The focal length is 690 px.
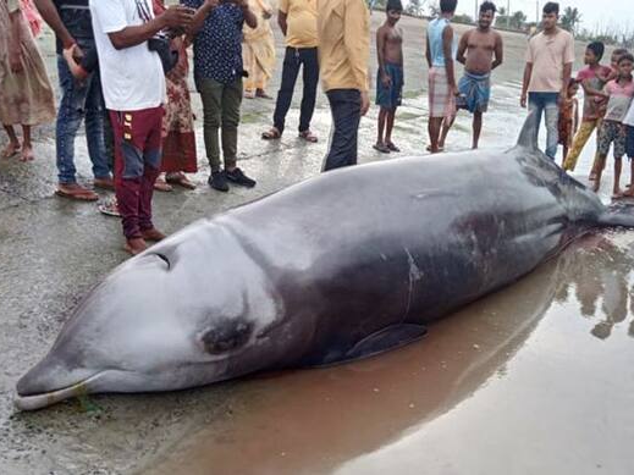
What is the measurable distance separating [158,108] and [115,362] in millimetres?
2168

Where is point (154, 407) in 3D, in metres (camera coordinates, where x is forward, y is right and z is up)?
(3.34, -0.78, -0.81)

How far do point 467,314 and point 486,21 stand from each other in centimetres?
609

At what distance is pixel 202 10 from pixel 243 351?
3.09 m

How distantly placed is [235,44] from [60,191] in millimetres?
2045

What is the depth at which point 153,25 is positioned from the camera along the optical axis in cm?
452

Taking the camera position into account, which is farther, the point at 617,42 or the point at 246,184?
the point at 617,42

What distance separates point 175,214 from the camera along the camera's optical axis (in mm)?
5845

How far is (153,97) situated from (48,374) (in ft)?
7.28

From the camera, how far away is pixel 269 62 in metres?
11.6

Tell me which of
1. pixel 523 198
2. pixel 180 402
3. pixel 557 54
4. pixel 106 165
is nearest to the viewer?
pixel 180 402

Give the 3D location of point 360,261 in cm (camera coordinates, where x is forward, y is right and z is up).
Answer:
(384, 25, -14)

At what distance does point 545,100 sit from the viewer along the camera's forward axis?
888 cm

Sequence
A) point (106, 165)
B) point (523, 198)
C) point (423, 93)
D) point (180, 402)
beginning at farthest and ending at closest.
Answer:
point (423, 93) > point (106, 165) > point (523, 198) > point (180, 402)

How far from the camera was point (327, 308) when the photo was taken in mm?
3695

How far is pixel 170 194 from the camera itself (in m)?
6.32

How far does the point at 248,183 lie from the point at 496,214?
2.82m

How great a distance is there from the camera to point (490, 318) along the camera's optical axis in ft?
15.0

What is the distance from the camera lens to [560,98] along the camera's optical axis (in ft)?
29.1

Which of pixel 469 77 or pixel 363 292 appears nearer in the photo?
pixel 363 292

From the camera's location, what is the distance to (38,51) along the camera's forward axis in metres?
6.56

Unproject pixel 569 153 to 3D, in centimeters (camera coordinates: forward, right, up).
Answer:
(883, 330, 110)

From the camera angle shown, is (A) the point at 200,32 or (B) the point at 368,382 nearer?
(B) the point at 368,382
